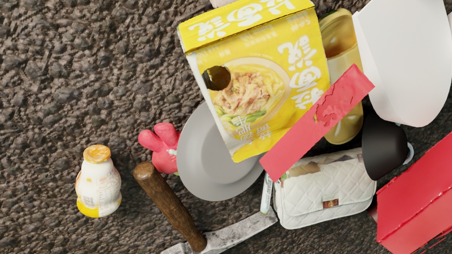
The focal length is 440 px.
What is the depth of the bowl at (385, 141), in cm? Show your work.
Edge pixels: (373, 111), (373, 180)
True span: about 12.2 cm
Span in the image = 180 - 111 = 69 px
Depth = focal length * true span / span in the image = 440 * 12.2 / 69 = 77.8 cm
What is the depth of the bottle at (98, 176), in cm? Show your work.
Edge pixels: (97, 144), (99, 217)
True span: about 10.6 cm
Span in the image = sqrt((99 - 97)^2 + (217 - 144)^2) = 73 px
Depth = focal length * true span / span in the image = 440 * 10.6 / 73 = 63.9 cm
